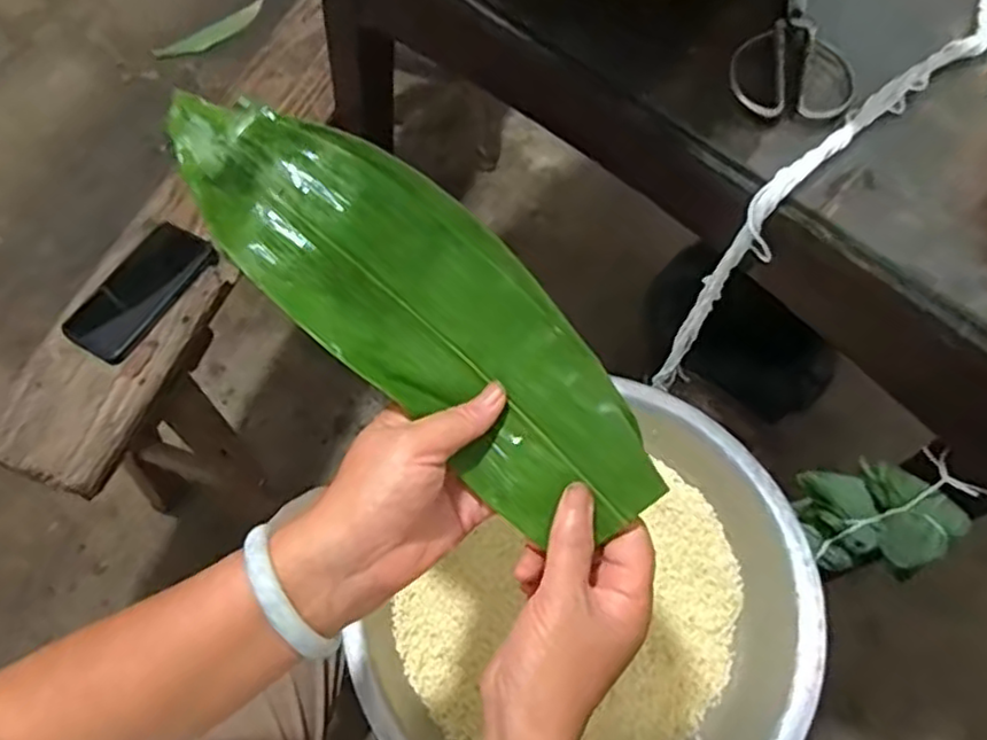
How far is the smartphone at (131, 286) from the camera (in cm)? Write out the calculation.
Opposite edges: (194, 233), (82, 350)
Actual span parallel to the image plane: about 16.8 cm
Span in the image = sqrt((194 - 82)^2 + (350 - 233)^2) = 162 px
Focal length: about 750 px
Depth = focal length * actual span / span in the image = 750 * 16.8 / 162 = 77.8 cm
